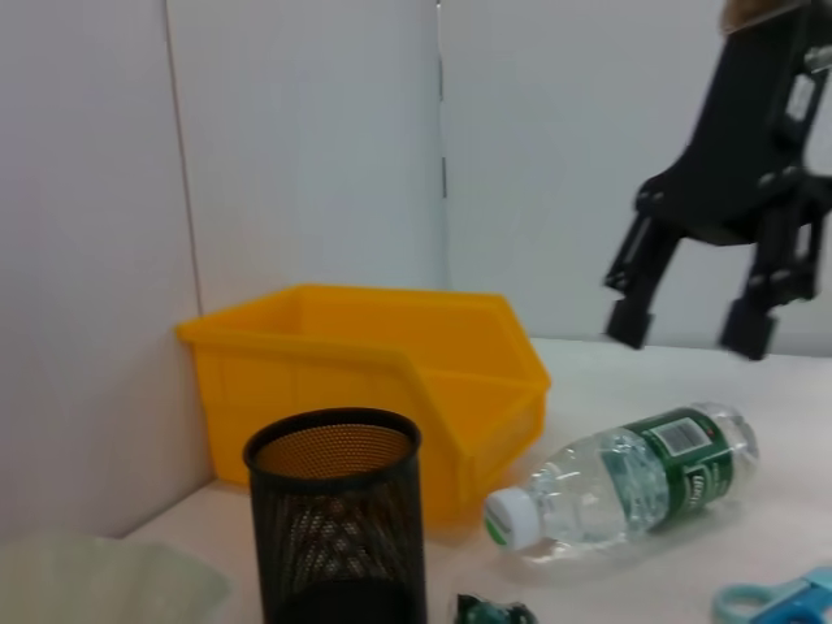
**Tell me how wide the bottle seen at x=619, y=484 is. (Unit: metres)**
0.061

**What's the distance from my viewpoint to the yellow bin seen at x=449, y=360 (metres)?**
0.584

**How far from the camera would you say the bottle seen at x=619, y=484 is (metres)?**
0.439

